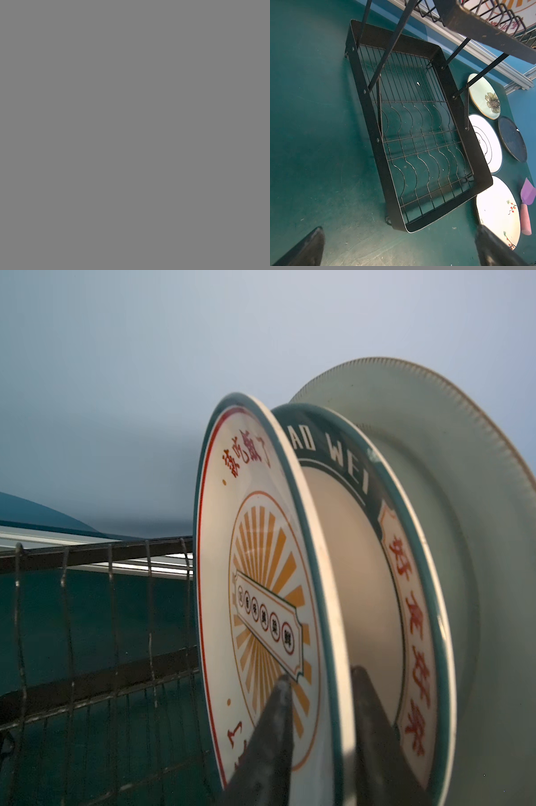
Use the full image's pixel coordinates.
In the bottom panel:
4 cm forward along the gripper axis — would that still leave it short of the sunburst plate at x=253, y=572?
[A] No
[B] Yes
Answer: [B]
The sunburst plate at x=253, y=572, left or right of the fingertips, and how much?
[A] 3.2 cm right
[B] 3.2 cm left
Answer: [B]
